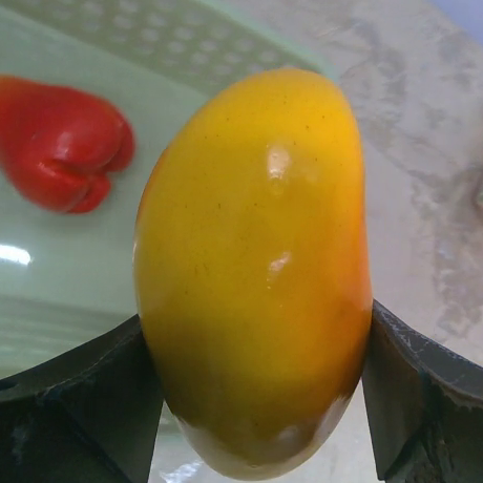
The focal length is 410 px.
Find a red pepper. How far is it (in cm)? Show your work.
Pixel: (47, 139)
Opposite edges: (21, 194), (46, 84)
Size in the image = √((46 − 21)² + (194 − 84)²) = 113 px
Actual size ≈ 5.4 cm
Depth = focal length × actual size ÷ size in the image = 410 × 5.4 ÷ 113 = 19.6 cm
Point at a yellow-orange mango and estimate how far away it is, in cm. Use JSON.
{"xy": [252, 254], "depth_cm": 8.8}
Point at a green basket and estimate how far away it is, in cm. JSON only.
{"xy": [11, 328], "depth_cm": 21.6}
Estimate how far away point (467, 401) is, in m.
0.059
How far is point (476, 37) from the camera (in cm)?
44.5
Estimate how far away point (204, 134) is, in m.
0.091
